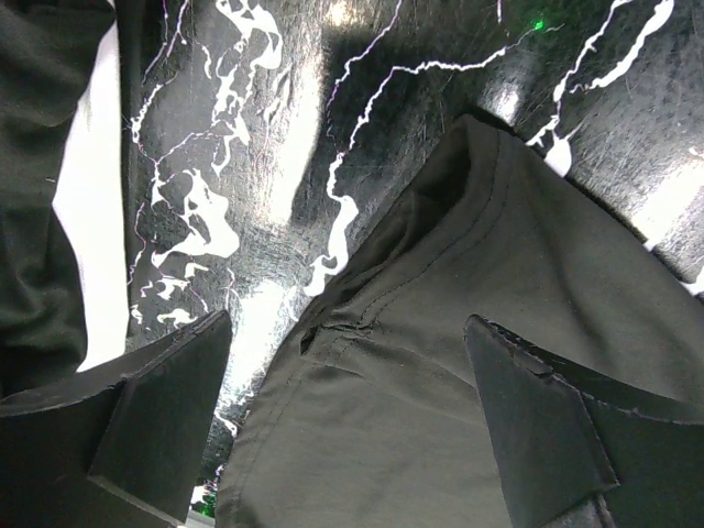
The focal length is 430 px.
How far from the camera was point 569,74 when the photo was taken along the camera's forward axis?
0.122 m

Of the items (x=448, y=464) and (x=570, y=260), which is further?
(x=448, y=464)

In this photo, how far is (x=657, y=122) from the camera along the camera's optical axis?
124 millimetres

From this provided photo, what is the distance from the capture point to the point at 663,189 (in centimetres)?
13.4

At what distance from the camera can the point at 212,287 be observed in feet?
0.654

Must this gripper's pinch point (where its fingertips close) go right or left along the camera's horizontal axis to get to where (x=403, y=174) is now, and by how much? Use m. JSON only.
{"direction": "right", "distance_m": 0.019}

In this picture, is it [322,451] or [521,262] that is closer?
[521,262]

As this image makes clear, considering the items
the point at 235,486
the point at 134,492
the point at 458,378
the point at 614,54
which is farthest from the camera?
the point at 235,486

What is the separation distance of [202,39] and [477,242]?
4.55 inches

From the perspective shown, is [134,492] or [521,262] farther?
[521,262]

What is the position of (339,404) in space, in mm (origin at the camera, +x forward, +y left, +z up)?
(229, 8, -73)

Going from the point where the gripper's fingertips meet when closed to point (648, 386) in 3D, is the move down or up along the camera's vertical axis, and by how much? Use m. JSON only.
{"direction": "down", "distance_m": 0.031}

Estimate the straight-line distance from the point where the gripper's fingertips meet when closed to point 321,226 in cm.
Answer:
4.2

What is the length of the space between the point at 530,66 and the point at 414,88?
34 millimetres

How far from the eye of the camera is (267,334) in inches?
8.28

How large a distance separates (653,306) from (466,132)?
0.321 ft

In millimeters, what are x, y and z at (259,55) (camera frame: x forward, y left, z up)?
(136, 30, 68)

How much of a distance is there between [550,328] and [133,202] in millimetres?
180

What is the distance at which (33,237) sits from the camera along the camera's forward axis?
0.159 m

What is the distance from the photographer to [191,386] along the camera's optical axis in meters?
0.113

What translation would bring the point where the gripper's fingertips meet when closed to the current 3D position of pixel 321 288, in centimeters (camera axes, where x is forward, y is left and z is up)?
(3.7, 1.2, 1.0)

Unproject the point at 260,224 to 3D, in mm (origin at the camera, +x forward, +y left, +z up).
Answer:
(174, 38, 17)

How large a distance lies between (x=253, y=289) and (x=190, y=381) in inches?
3.36

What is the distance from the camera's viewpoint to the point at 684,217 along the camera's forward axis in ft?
0.452

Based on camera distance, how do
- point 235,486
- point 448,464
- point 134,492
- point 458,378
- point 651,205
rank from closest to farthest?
point 134,492 < point 651,205 < point 458,378 < point 448,464 < point 235,486

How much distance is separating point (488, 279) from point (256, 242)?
0.311 ft

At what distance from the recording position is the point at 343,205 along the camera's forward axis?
16.1 centimetres
